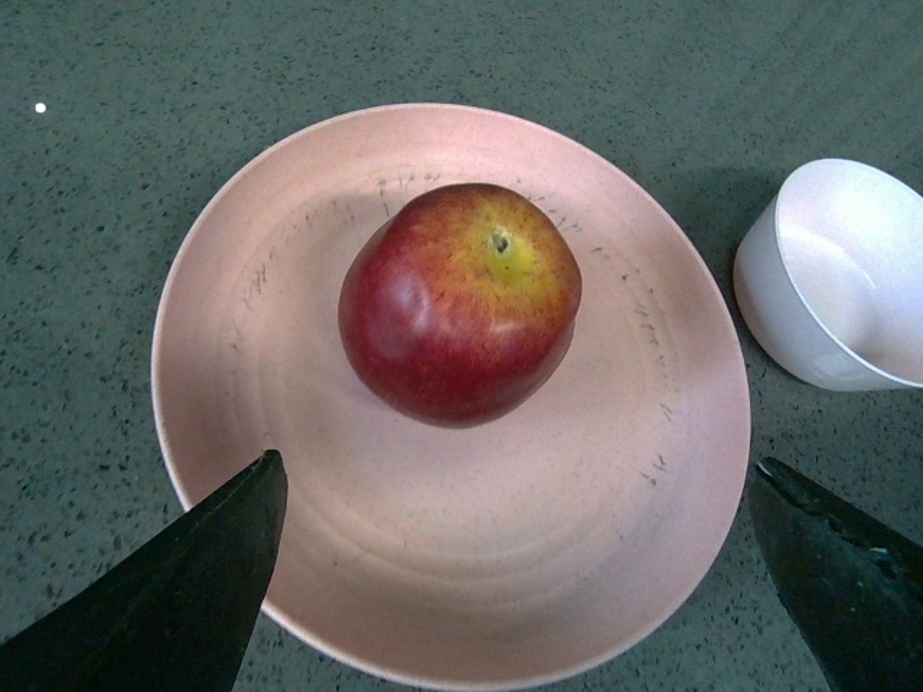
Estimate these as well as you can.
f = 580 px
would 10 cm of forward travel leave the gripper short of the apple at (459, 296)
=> no
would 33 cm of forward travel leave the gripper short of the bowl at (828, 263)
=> no
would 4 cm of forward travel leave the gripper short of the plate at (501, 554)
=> yes
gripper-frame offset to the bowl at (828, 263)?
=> right 19.0 cm, down 4.2 cm and forward 21.4 cm
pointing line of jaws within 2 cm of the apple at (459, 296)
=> yes
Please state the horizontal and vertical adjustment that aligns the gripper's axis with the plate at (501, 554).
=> right 0.6 cm and down 9.5 cm
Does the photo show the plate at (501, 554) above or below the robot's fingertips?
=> below
